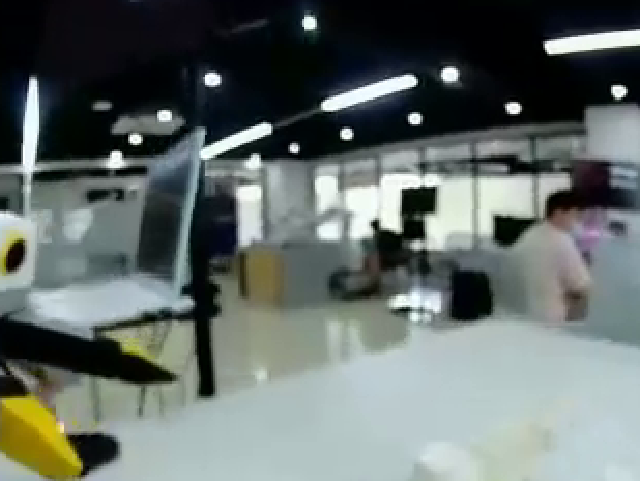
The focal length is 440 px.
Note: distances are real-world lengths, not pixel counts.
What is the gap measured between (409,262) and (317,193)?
1.525m

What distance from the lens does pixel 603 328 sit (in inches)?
36.96

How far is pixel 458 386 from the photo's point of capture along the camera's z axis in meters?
0.667

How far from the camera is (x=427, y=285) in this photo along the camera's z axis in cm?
574.3

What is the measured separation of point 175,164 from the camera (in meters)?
0.681

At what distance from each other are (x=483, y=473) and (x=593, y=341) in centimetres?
85.6

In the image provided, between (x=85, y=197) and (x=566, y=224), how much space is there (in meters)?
5.946

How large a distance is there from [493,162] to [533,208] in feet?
2.623

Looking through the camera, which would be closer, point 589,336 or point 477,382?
point 477,382

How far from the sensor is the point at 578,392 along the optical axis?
2.001ft

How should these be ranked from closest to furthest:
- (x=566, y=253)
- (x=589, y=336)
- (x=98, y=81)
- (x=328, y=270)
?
(x=98, y=81) < (x=589, y=336) < (x=566, y=253) < (x=328, y=270)

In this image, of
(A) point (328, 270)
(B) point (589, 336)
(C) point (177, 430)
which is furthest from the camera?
(A) point (328, 270)

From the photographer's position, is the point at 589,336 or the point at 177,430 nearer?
the point at 177,430

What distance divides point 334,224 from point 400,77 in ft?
7.431

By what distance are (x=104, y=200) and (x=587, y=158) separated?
5.898m

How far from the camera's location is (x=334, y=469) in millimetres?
423

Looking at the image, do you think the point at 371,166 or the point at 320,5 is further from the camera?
the point at 371,166

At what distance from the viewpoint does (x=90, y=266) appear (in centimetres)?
570.2

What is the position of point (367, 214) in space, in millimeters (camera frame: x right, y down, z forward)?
(649, -358, 5960)

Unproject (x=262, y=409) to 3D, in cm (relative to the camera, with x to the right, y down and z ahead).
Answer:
(-7.9, 23.7, 58.2)

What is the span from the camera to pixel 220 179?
19.300 ft

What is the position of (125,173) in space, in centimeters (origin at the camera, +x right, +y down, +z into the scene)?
(-278.9, -106.6, 594.8)

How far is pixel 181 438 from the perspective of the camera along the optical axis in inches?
19.03
